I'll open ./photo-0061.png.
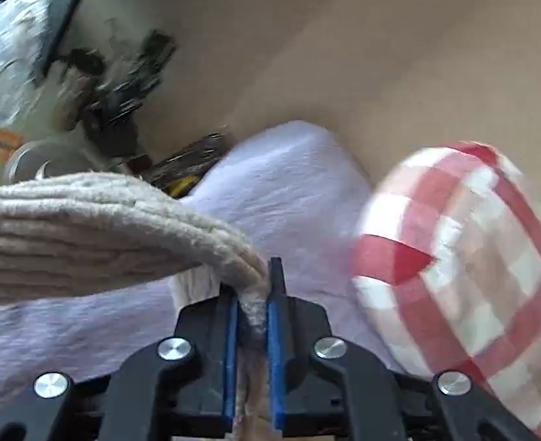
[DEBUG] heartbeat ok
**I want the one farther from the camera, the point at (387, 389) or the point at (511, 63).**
point at (511, 63)

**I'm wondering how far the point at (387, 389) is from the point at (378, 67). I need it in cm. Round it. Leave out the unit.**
43

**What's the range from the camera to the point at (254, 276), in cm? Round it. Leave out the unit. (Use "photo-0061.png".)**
11

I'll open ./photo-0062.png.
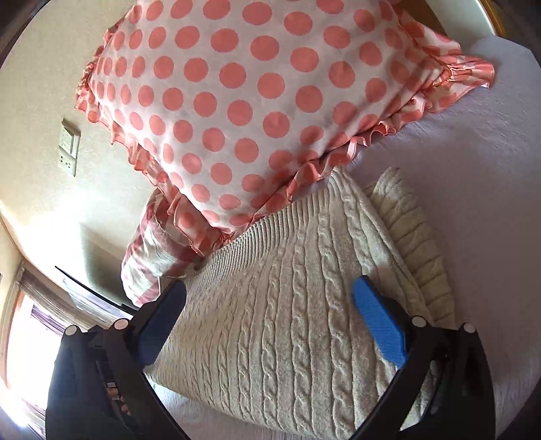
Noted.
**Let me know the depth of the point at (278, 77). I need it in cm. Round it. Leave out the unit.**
17

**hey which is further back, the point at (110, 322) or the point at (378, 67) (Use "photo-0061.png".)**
point at (378, 67)

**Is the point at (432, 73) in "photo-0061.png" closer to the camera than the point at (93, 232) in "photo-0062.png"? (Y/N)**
Y.

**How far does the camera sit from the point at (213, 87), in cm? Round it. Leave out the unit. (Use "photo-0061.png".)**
57

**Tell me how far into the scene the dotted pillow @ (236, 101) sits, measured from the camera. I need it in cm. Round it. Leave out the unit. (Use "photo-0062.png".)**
19

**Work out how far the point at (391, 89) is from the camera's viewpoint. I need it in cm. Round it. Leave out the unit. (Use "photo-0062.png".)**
16

